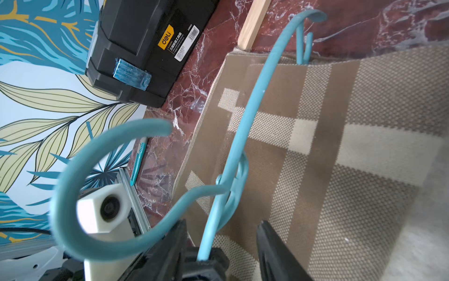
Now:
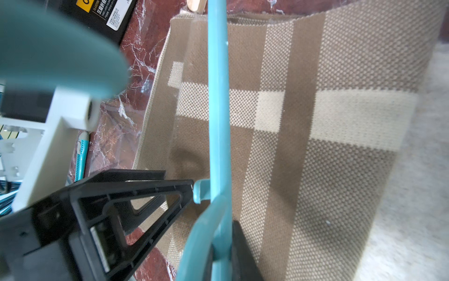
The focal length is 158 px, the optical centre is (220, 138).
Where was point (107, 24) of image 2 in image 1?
[175, 57]
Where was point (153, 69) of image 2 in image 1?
[205, 92]
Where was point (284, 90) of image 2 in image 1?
[317, 119]
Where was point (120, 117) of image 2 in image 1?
[173, 128]
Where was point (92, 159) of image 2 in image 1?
[147, 158]
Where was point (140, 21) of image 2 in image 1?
[199, 55]
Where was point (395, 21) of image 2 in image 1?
[422, 73]
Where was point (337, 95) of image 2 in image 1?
[363, 129]
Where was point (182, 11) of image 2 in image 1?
[235, 49]
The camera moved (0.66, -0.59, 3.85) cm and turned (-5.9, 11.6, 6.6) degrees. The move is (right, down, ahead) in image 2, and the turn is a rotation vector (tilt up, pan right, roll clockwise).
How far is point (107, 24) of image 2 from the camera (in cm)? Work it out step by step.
Match in image 1: (175, 57)
Lens distortion: small, but non-square pixels can throw off triangulation
Depth ≈ 30.7 cm
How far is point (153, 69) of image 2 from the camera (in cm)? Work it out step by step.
Match in image 1: (205, 92)
Lens distortion: small, but non-square pixels can throw off triangulation
Depth ≈ 28.3 cm
